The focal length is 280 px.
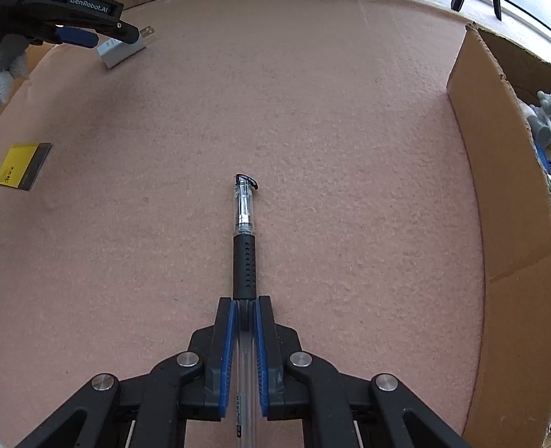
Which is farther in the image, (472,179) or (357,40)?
(357,40)

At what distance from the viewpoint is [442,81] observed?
6.87 inches

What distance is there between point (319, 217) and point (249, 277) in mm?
47

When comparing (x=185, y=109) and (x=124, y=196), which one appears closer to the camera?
(x=124, y=196)

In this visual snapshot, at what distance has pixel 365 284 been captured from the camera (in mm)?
124

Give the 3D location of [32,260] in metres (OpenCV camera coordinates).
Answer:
(-0.174, 0.025, 0.140)

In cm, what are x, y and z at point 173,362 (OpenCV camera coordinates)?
(-2.8, 4.0, 6.8)

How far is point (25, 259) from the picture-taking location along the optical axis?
141mm

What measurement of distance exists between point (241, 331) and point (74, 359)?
108mm

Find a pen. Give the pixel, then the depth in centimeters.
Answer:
(245,263), 12.1 centimeters

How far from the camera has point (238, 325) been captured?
0.351ft

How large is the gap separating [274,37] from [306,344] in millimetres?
233

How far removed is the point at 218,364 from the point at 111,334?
0.089 meters

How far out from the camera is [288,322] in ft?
0.394

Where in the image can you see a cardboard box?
(507, 210)

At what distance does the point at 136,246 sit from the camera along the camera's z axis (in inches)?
5.46

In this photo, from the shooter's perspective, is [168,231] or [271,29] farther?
[271,29]

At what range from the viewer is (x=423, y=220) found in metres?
0.134

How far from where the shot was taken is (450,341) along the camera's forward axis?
0.360ft
